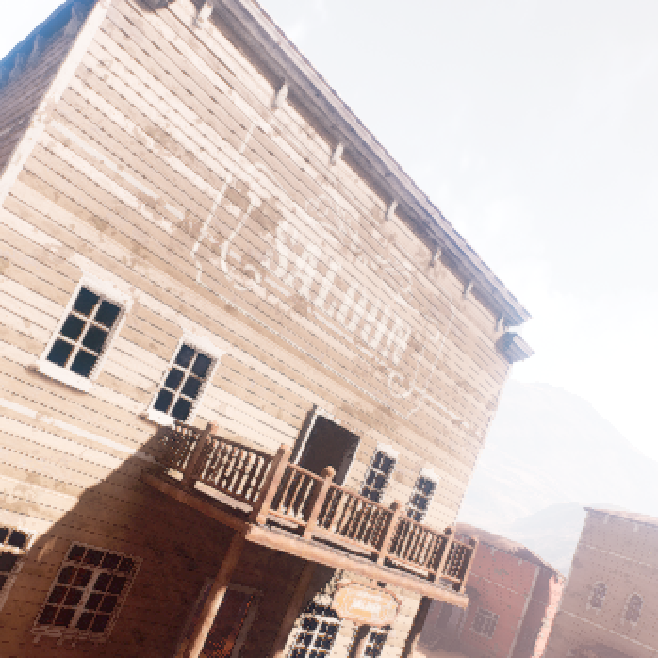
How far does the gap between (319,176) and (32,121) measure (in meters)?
5.58

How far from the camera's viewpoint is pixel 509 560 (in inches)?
1454

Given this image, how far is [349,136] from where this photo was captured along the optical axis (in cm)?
1290

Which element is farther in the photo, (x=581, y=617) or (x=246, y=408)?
(x=581, y=617)

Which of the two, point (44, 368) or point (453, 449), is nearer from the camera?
point (44, 368)

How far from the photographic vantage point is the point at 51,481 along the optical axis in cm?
924

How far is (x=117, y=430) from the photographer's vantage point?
32.6ft

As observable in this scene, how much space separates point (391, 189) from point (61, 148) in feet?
23.9

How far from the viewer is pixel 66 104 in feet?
30.2

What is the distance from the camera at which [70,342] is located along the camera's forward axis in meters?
9.40

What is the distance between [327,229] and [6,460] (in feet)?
24.6

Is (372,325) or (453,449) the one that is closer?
(372,325)

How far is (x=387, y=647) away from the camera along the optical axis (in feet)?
50.5

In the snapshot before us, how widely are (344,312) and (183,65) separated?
5704 millimetres

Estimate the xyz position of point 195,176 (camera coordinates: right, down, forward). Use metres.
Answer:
(-2.34, -2.62, 10.72)

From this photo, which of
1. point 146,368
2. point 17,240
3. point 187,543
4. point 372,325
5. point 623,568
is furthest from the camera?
point 623,568

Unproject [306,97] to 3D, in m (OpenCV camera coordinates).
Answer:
(-0.46, -4.44, 12.16)

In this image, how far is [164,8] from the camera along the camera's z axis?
10195 mm

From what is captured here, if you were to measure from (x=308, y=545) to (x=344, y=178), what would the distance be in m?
7.81

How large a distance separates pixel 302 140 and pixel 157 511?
7643mm

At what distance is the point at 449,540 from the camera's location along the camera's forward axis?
11358 millimetres

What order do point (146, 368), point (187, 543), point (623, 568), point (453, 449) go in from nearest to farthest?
point (146, 368)
point (187, 543)
point (453, 449)
point (623, 568)

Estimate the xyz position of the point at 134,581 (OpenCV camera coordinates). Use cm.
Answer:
(-347, 451, 1028)
